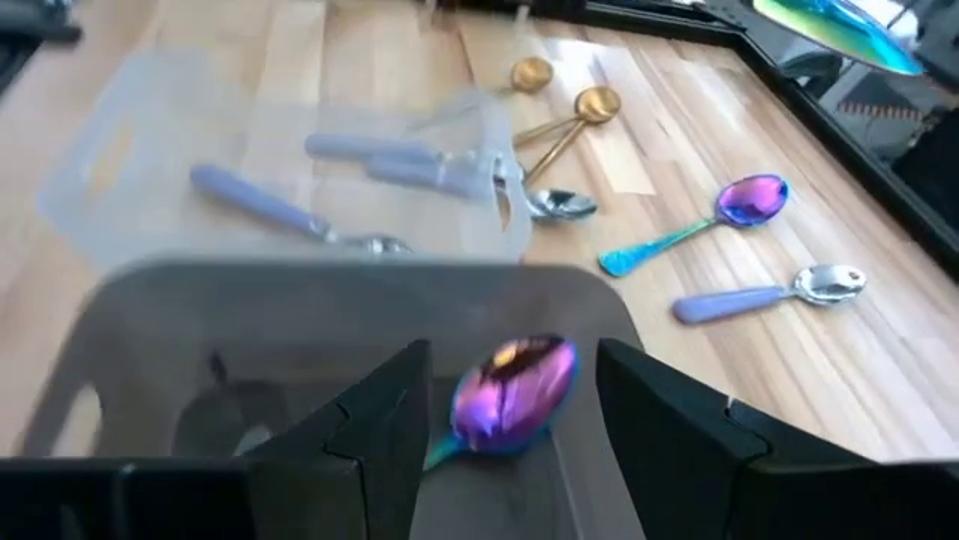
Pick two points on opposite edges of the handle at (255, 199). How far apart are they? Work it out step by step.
Real size ≈ 9.2 cm
Edges: (191, 169), (325, 232)
Size in the image = √((325 - 191)² + (232 - 169)²) = 148 px
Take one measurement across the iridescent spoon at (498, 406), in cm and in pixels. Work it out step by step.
Real size ≈ 4.3 cm
Edges: (459, 382), (542, 433)
Size in the image = √((542 - 459)² + (433 - 382)²) = 97 px
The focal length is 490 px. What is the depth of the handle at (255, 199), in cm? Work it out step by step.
Distance from the camera = focal length · real size / size in the image = 490 · 9.2 / 148 = 30.5 cm
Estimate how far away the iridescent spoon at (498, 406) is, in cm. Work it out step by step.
Distance from the camera = focal length · real size / size in the image = 490 · 4.3 / 97 = 21.7 cm
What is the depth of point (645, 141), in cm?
45.1
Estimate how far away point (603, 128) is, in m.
0.45
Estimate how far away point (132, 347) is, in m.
0.18
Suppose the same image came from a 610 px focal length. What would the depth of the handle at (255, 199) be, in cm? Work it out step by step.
Distance from the camera = focal length · real size / size in the image = 610 · 9.2 / 148 = 37.9 cm
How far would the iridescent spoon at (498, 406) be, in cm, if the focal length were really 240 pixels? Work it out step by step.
Distance from the camera = focal length · real size / size in the image = 240 · 4.3 / 97 = 10.6 cm
